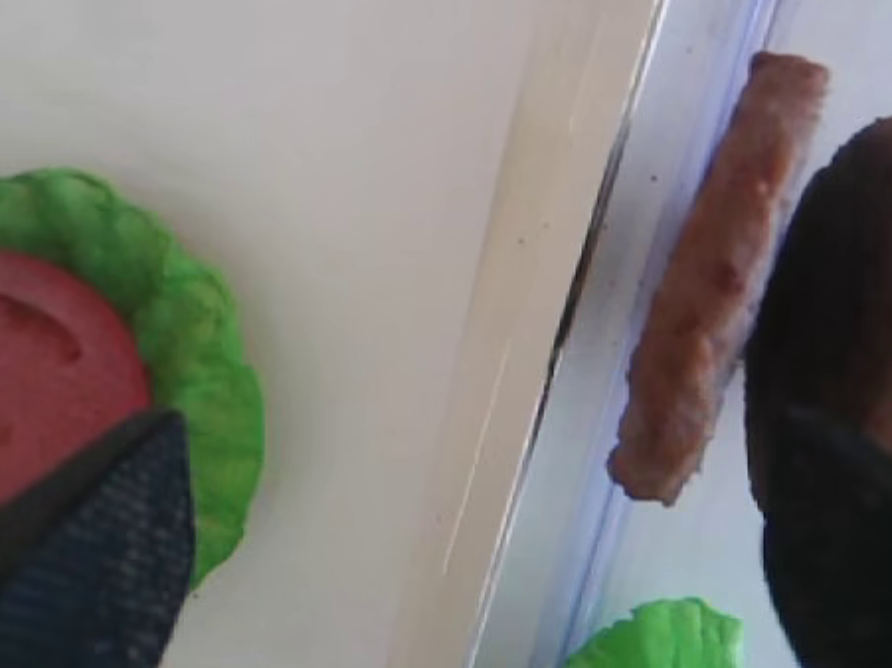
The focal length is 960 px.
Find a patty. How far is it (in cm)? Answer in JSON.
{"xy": [709, 291], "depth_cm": 15.5}
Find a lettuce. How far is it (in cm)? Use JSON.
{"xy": [60, 216], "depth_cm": 22.8}
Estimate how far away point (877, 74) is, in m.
0.241
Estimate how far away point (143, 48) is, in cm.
24.3
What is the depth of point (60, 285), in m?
0.224
